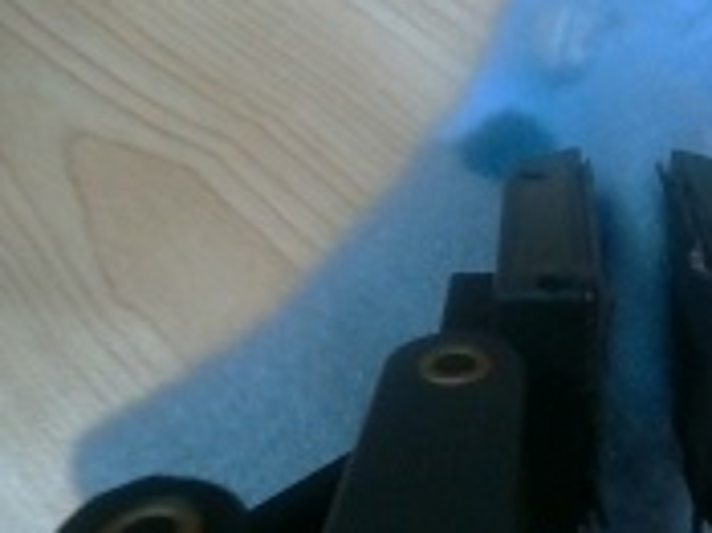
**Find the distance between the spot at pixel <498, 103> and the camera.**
12 centimetres

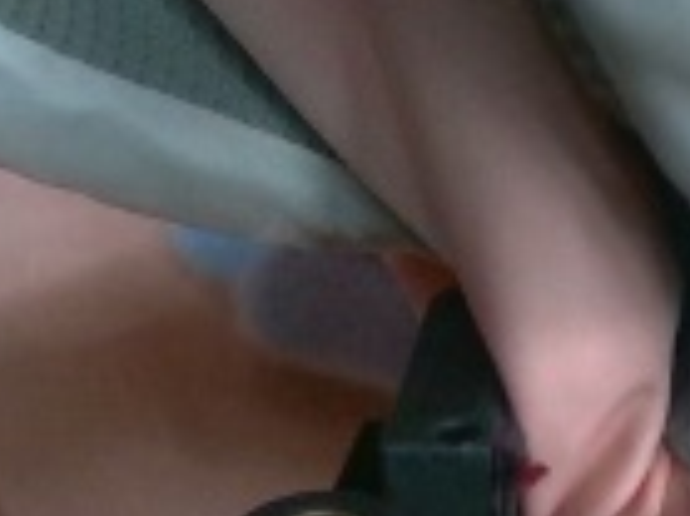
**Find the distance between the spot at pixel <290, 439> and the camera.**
17 centimetres

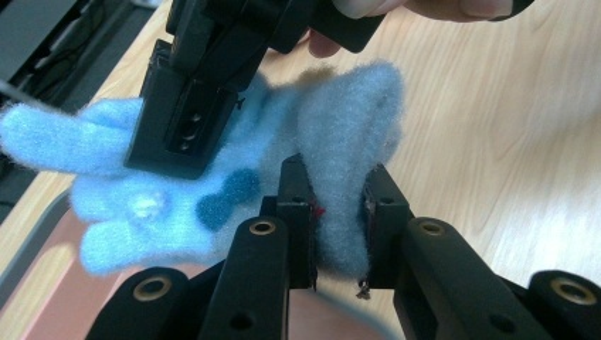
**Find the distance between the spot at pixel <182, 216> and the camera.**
10 centimetres

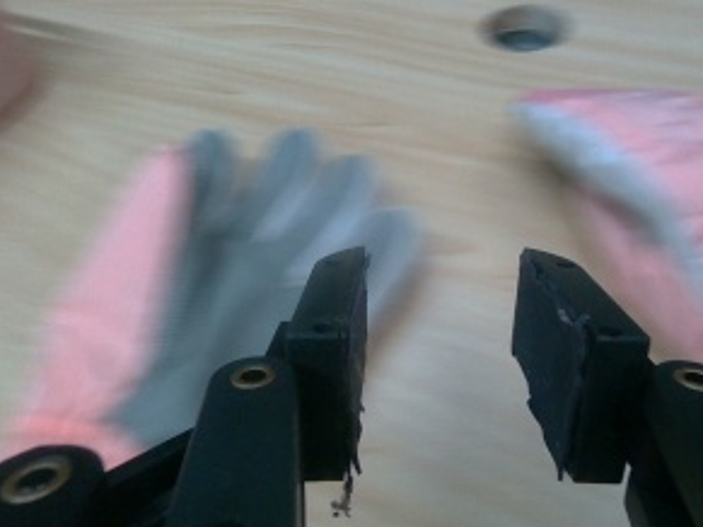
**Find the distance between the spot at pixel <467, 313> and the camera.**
21 centimetres

